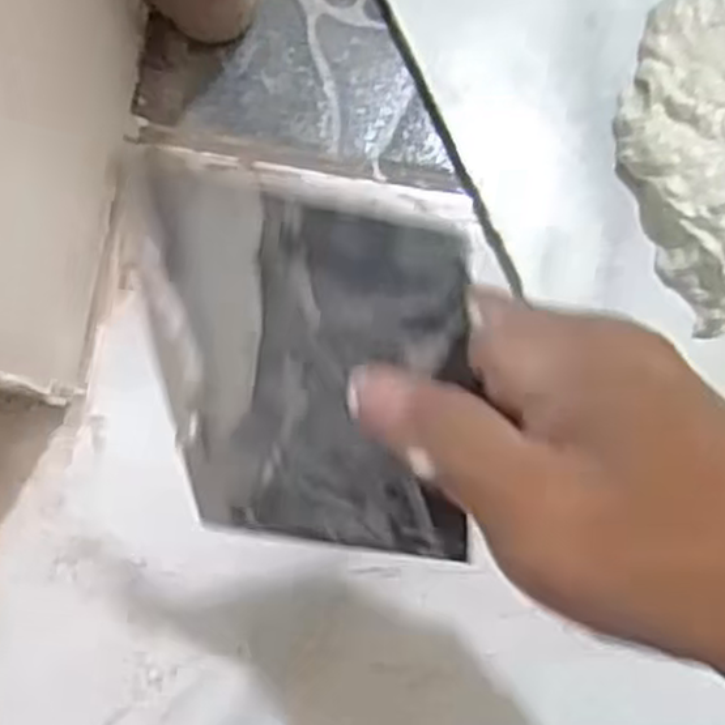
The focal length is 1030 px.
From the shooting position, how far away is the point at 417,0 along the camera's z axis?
0.46 metres

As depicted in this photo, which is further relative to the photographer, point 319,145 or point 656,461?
point 319,145

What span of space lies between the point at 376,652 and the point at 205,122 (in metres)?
0.24

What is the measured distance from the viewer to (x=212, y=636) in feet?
1.35

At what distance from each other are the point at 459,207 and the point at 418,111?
45 mm

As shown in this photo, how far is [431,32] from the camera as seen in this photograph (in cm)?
45.2

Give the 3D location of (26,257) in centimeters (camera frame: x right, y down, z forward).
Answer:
(-11.2, -3.5, 34.0)

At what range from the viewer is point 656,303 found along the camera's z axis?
42.9cm

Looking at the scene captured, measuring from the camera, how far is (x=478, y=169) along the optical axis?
440 millimetres

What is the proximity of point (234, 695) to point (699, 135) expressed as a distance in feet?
0.94

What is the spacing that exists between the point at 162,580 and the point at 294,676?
67mm

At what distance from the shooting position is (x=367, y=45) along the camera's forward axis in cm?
45.5

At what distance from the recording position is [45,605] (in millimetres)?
411

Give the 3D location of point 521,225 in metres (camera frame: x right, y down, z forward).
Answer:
(0.065, -0.055, 0.434)

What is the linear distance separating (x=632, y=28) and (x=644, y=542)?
29.0 centimetres

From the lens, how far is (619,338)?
233 millimetres

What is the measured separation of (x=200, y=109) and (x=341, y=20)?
0.235 feet

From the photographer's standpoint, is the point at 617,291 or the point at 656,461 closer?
the point at 656,461

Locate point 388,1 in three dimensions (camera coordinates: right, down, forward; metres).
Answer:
(0.010, -0.153, 0.453)

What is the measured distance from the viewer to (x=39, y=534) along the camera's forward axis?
416 mm

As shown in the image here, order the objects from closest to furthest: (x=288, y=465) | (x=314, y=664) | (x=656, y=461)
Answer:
1. (x=656, y=461)
2. (x=288, y=465)
3. (x=314, y=664)

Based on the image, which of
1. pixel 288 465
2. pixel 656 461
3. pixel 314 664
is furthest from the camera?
pixel 314 664
